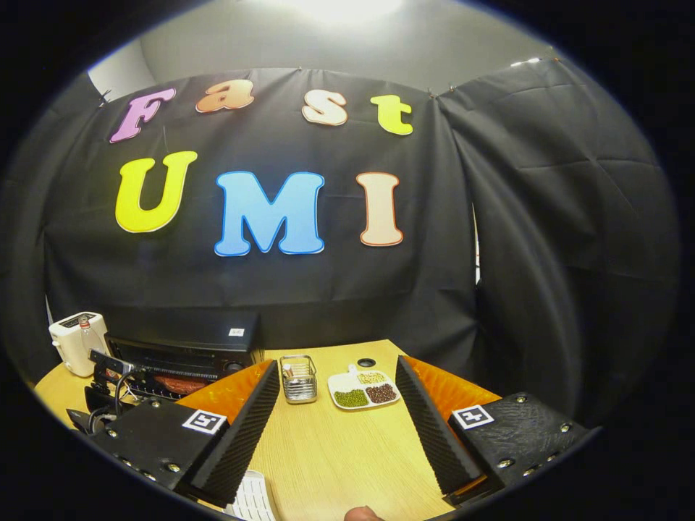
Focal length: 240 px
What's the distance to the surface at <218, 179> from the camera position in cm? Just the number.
58.8
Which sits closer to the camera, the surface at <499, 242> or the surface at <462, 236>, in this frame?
surface at <499, 242>
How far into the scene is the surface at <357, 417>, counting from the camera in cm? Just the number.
35.5
